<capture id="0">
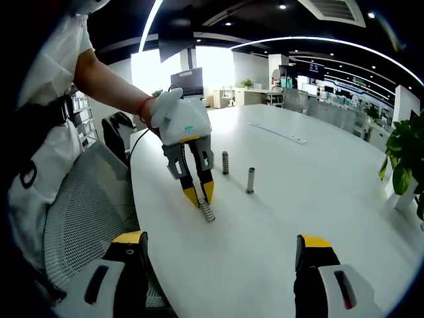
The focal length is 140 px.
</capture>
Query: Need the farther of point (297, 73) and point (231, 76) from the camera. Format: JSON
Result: {"value": "point (231, 76)"}
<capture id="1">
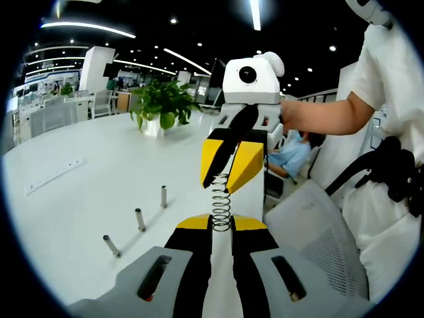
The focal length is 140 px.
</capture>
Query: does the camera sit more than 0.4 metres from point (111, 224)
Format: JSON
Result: {"value": false}
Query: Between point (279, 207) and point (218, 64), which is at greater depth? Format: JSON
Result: {"value": "point (218, 64)"}
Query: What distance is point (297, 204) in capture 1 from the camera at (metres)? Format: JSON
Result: {"value_m": 0.26}
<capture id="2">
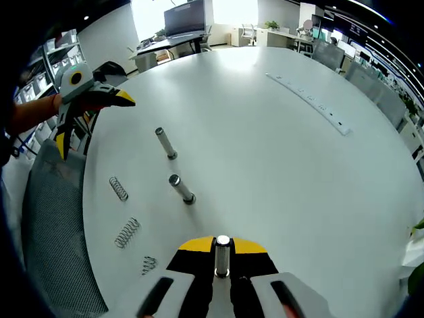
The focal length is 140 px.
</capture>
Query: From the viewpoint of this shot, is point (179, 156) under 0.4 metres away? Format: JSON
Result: {"value": true}
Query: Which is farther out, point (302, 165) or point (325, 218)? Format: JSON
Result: {"value": "point (302, 165)"}
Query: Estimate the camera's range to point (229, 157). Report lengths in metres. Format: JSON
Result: {"value_m": 0.21}
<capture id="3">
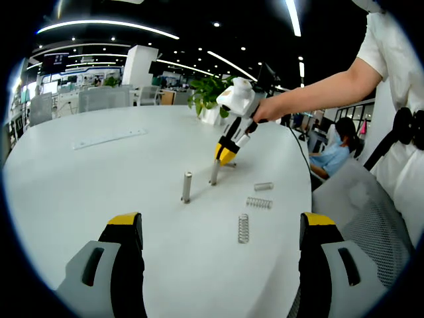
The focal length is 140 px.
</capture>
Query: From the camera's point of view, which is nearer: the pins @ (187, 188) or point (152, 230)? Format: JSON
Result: {"value": "point (152, 230)"}
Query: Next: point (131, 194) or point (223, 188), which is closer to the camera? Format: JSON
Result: {"value": "point (131, 194)"}
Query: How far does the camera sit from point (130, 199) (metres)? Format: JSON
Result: {"value_m": 0.20}
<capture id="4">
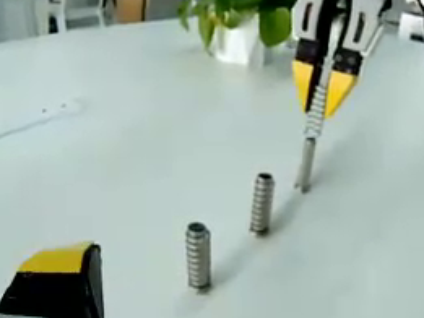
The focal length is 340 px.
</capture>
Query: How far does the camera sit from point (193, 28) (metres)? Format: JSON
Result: {"value_m": 1.13}
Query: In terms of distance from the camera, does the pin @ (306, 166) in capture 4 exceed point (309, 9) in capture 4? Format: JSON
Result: {"value": true}
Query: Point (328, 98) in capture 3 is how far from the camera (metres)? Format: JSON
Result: {"value_m": 0.22}
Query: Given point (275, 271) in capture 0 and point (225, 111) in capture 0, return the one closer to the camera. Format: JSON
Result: {"value": "point (275, 271) in capture 0"}
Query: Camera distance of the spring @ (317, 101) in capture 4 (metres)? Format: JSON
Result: {"value_m": 0.30}
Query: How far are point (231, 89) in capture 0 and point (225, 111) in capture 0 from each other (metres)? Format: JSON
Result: {"value_m": 3.73}
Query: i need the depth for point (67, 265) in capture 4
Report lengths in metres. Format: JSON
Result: {"value_m": 0.09}
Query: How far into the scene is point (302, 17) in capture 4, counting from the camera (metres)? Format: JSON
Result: {"value_m": 0.28}
